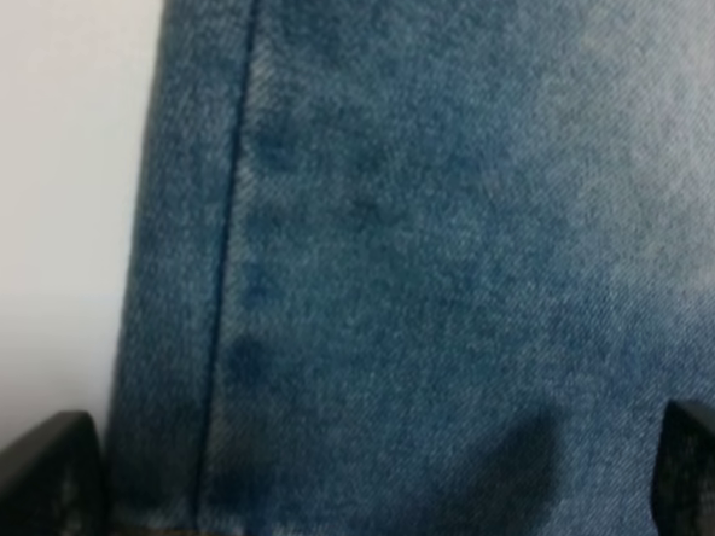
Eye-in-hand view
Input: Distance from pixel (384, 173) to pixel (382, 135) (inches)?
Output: Around 0.2 inches, point to point.
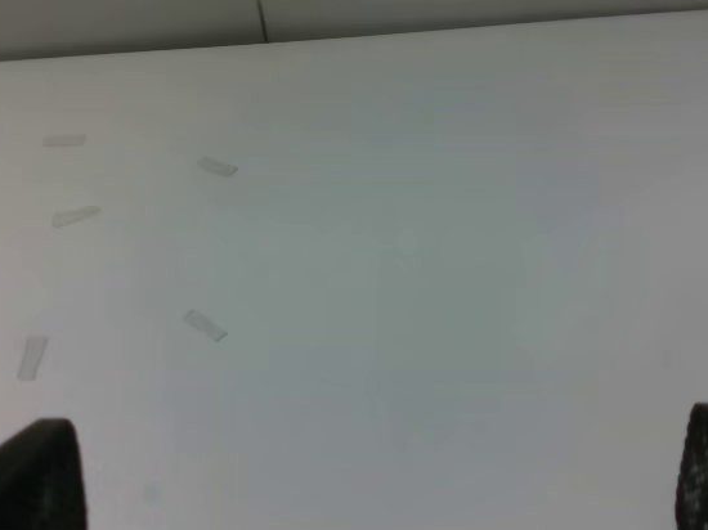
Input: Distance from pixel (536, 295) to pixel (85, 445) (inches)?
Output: Around 10.7 inches, point to point.
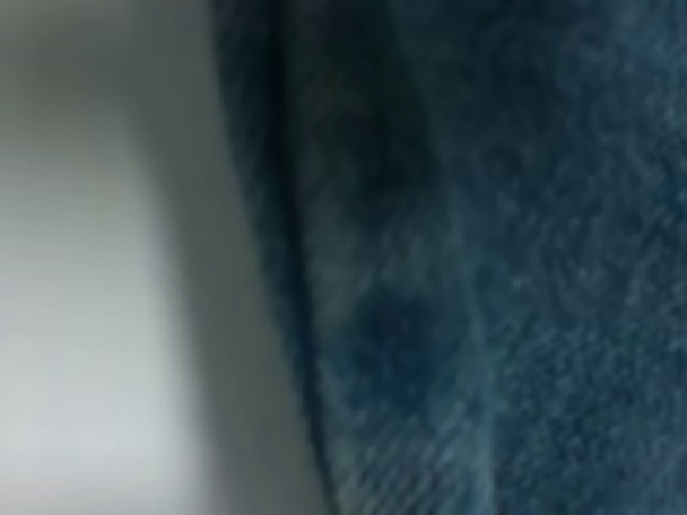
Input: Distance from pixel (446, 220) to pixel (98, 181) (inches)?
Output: Around 1.1 inches, point to point.
